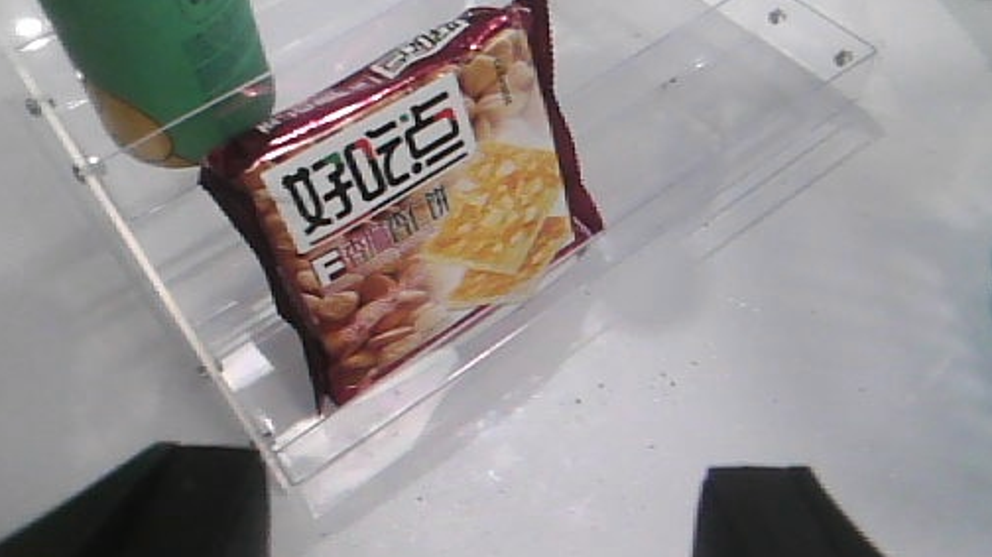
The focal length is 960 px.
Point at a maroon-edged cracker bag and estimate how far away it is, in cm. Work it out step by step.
Position in the image: (408, 195)
Opposite edges: (269, 283), (563, 118)
Span in the image = √((563 - 269)² + (283 - 118)²) = 337 px
True span ≈ 13.9 cm
Depth = focal length · true span / span in the image = 960 · 13.9 / 337 = 39.6 cm
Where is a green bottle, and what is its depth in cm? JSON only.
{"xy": [132, 0], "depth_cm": 30.5}
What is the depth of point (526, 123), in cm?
38.3
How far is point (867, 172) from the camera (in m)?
0.476
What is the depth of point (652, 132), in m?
0.501
